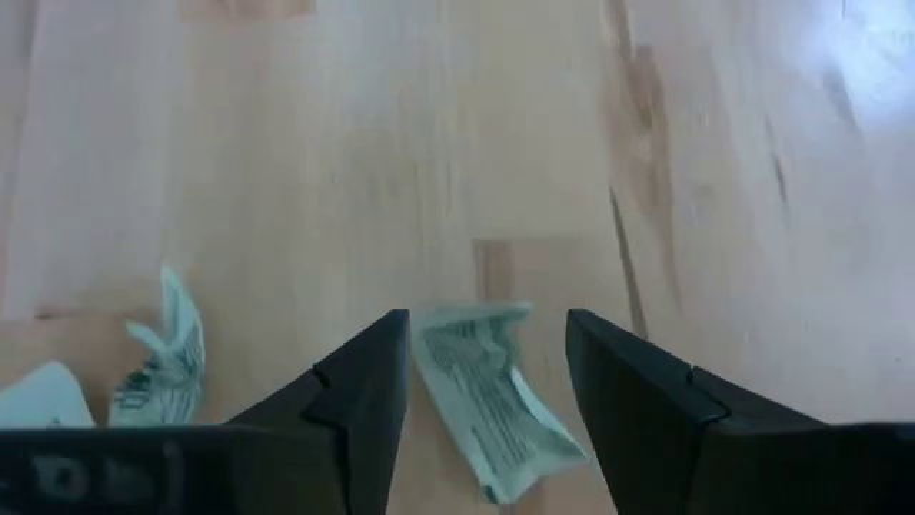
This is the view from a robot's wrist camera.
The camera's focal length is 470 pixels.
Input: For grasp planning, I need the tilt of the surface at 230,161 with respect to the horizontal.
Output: 0°
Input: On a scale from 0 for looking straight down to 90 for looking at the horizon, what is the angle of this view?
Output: 14°
